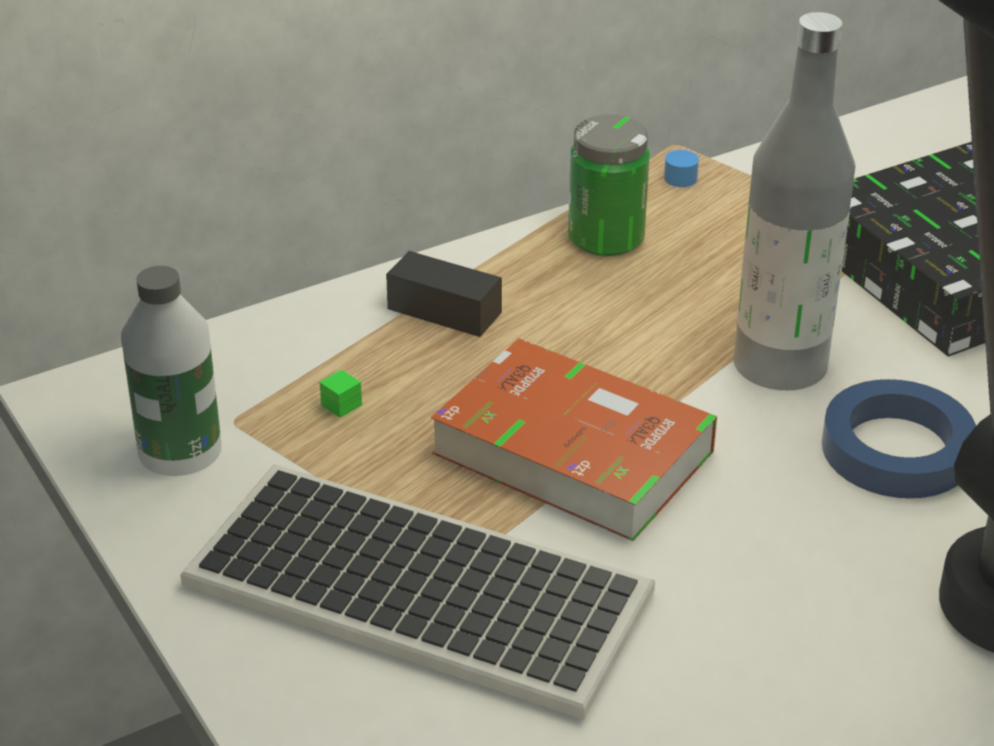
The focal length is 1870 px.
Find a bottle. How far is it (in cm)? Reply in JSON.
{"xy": [797, 225], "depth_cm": 138.1}
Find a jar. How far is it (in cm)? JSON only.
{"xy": [608, 185], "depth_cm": 157.5}
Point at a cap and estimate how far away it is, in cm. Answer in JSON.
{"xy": [681, 168], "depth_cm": 170.4}
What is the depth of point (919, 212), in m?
1.575
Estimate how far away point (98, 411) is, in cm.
145.1
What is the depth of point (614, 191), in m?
1.579
